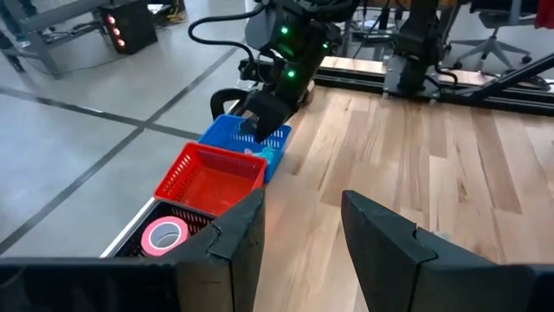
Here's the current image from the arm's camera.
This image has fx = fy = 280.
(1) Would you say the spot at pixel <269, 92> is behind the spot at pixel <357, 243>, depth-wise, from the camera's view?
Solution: yes
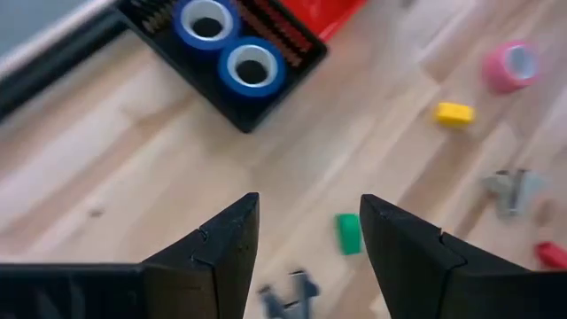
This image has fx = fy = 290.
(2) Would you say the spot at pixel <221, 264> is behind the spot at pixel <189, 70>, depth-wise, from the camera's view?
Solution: no
